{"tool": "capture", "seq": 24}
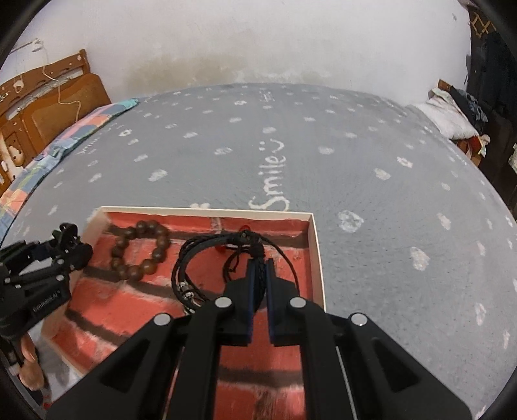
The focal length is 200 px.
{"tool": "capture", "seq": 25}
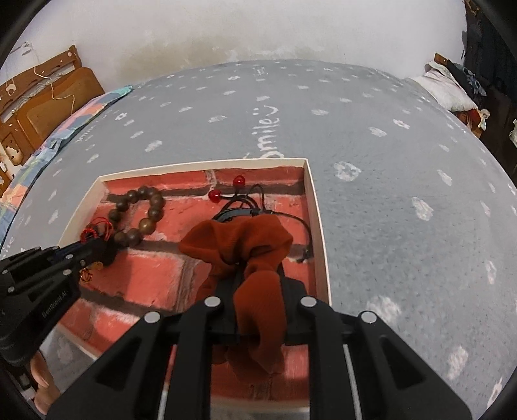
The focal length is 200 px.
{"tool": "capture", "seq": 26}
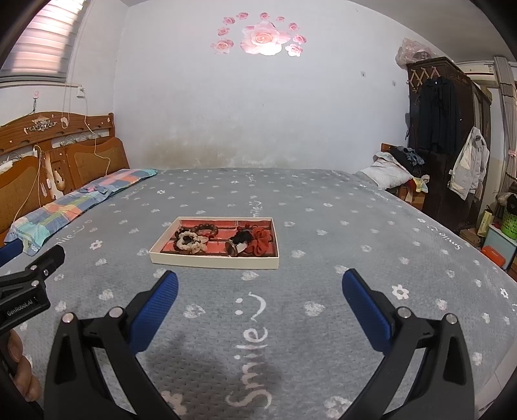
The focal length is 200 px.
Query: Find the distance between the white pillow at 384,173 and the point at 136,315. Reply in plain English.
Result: Around 189cm, point to point.
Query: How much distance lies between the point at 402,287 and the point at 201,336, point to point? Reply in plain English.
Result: My estimate is 44cm.
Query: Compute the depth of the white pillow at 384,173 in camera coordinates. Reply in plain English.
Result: Roughly 149cm.
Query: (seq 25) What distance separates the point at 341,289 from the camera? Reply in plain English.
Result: Maybe 16cm.
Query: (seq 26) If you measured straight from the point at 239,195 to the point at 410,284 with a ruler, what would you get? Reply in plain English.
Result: Just about 86cm.
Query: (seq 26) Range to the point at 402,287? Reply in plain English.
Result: 36cm from the camera.
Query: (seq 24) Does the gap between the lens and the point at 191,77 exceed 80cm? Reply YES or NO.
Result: YES.
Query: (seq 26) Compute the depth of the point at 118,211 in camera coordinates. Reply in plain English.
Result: Depth: 78cm.
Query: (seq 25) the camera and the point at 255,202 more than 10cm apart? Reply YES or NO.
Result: YES.
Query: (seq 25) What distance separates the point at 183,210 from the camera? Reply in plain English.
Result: 23cm from the camera.
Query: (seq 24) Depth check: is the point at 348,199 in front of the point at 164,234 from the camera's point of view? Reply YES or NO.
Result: NO.
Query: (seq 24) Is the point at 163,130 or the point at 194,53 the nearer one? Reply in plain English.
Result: The nearer one is the point at 163,130.
